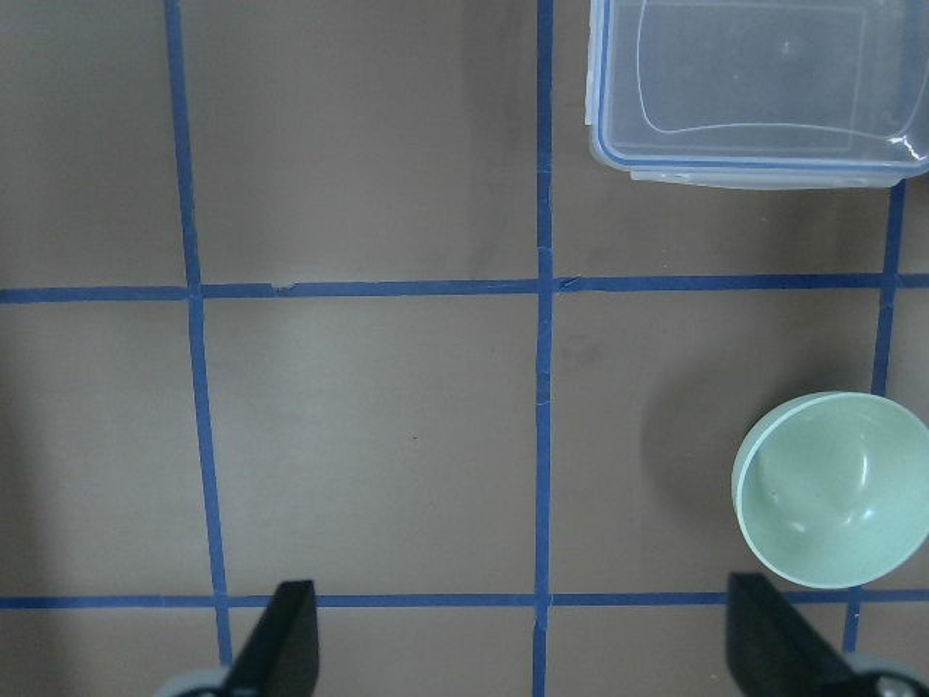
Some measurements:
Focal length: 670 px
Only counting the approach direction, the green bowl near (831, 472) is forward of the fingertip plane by 321 mm.
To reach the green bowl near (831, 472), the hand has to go right.
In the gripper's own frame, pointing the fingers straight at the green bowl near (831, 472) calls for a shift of 250 mm to the right and 62 mm down.
